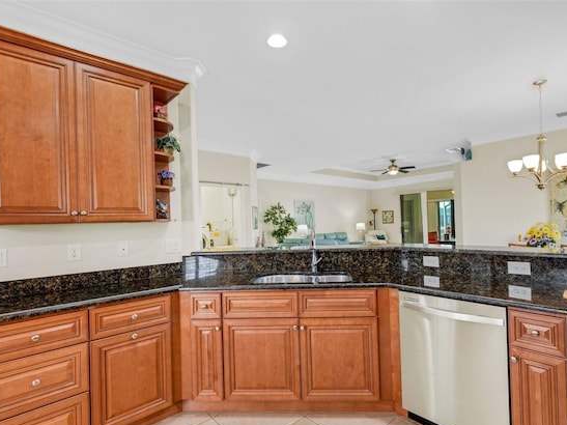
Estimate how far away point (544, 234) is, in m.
2.320
